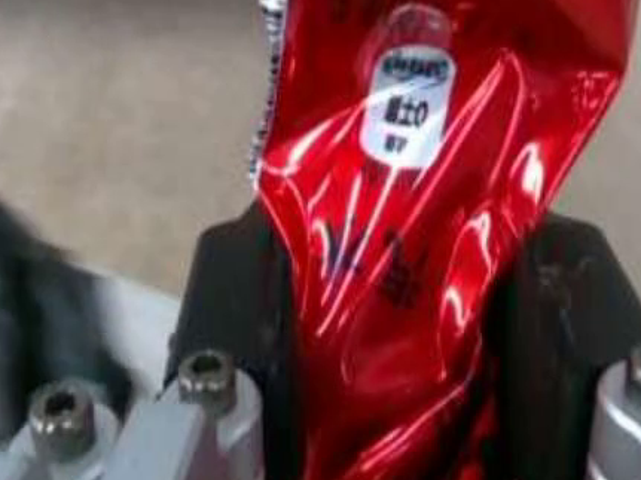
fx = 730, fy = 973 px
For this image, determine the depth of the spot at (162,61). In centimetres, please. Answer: About 102.0 cm.
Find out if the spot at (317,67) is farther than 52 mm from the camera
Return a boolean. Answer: True
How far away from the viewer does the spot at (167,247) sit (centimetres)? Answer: About 84.0 cm.
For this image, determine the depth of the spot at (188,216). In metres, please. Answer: About 0.853 m.
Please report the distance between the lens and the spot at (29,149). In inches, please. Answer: About 39.4 in.
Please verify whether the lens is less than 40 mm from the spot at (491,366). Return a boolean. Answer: False
